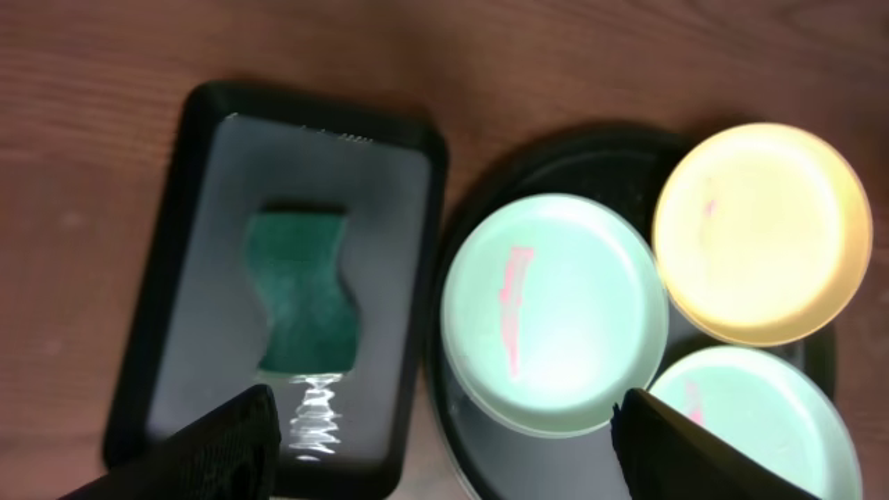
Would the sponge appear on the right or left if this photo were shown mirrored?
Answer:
right
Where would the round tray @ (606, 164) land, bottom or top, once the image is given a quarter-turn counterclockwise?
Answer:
top
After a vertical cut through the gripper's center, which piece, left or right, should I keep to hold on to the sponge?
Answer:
left
